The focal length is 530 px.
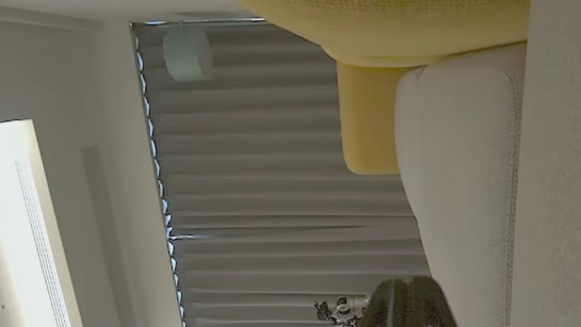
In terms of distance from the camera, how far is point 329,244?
13.265 ft

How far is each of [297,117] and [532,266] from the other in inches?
142.50

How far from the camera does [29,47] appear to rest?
338.9 centimetres

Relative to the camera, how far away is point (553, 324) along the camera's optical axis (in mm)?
282

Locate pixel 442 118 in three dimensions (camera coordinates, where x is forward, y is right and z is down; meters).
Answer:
(0.974, 0.283, -0.086)

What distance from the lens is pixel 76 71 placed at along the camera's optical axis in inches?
151.37

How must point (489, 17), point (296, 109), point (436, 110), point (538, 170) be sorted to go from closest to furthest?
1. point (538, 170)
2. point (489, 17)
3. point (436, 110)
4. point (296, 109)

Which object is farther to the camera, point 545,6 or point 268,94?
point 268,94

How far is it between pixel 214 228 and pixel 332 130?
117.1 centimetres

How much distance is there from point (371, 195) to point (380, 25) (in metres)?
3.423

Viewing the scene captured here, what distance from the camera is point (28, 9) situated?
10.138 ft

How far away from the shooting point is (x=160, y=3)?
3109 millimetres

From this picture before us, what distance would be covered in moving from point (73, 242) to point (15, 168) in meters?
0.588

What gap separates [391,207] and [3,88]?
7.991 ft

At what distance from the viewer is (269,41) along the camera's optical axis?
12.713 ft

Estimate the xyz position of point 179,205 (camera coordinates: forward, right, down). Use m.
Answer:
(4.199, -0.810, 0.326)

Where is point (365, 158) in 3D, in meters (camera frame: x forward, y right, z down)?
(3.058, 0.429, -0.034)

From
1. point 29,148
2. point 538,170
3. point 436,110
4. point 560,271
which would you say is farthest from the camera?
point 29,148

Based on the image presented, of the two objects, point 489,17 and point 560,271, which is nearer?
point 560,271

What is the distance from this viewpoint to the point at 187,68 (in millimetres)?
3431

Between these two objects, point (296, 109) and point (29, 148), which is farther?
point (296, 109)

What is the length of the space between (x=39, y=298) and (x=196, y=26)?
189.8cm

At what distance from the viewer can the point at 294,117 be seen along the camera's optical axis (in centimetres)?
393.9
